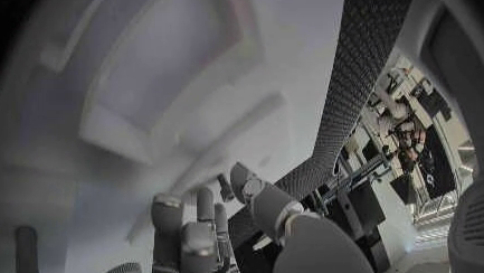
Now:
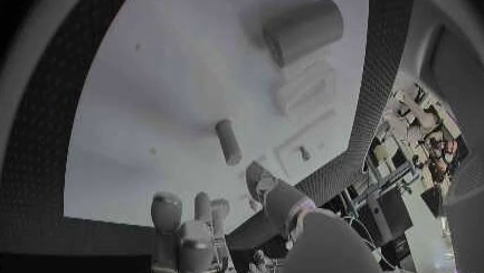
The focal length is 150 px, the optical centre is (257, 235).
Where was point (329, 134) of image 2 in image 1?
[278, 141]
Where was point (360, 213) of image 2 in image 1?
[330, 209]
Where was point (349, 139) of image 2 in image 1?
[315, 141]
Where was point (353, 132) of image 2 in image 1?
[322, 131]
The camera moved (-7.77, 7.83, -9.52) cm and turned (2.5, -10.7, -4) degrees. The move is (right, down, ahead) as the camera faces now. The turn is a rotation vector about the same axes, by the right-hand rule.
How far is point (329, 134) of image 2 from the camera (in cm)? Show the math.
Same point in image 1: (278, 141)
Lens distortion: too large to triangulate
Estimated depth ≈ 23.3 cm
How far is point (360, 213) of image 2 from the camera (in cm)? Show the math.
Same point in image 1: (330, 209)
Lens distortion: too large to triangulate
Estimated depth ≈ 110.5 cm
